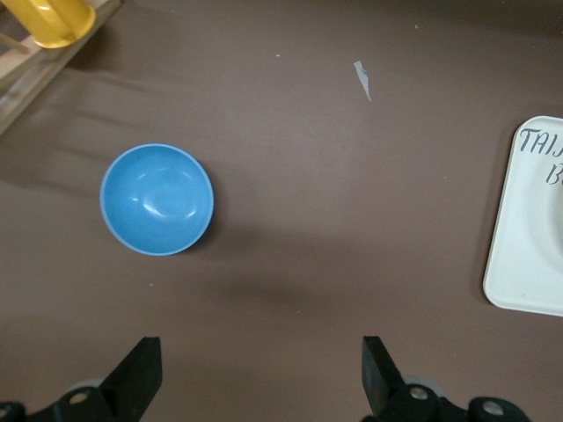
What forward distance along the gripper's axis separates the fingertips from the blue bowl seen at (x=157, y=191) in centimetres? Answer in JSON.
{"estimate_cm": 28.5}
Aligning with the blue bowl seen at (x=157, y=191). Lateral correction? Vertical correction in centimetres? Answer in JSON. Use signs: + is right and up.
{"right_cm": -15.6, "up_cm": 6.9}
